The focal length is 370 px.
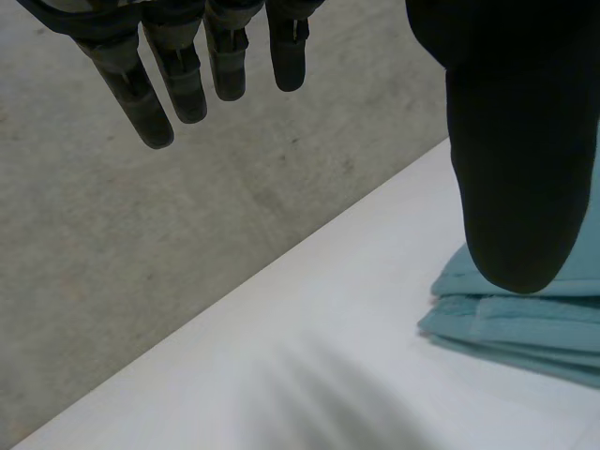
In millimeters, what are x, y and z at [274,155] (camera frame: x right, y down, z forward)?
(-49, -134, 674)

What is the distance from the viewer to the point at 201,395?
42.7cm

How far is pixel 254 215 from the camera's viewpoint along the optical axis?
0.664 m

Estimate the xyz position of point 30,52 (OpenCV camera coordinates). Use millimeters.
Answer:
(-388, -253, 524)

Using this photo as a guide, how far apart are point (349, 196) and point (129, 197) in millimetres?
400

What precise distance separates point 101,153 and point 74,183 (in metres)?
0.060

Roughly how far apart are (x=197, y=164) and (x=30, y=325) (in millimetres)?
347

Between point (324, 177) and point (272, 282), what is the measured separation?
240 mm

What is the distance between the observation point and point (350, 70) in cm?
72.7

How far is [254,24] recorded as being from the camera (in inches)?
25.50

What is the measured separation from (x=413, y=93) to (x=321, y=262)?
454 mm

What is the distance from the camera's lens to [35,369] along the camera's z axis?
0.542 metres

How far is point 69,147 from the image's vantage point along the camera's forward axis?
1.796ft

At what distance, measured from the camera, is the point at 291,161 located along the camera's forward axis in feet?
2.256

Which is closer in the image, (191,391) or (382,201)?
(191,391)

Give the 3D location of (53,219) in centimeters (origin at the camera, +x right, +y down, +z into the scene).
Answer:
(-36.8, -1.2, 54.4)

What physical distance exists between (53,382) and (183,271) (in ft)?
0.814

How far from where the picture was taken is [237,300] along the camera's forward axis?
1.974 feet

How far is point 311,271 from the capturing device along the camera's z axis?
1.881ft

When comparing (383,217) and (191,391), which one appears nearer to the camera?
(191,391)
